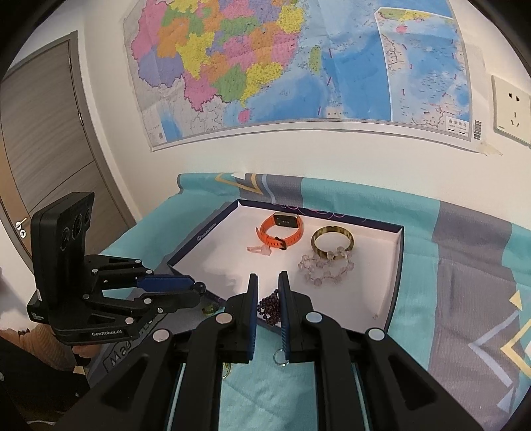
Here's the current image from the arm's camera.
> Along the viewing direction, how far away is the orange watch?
33.1 centimeters
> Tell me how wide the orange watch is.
6.8 centimeters
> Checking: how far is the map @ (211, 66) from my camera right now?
31.9 centimeters
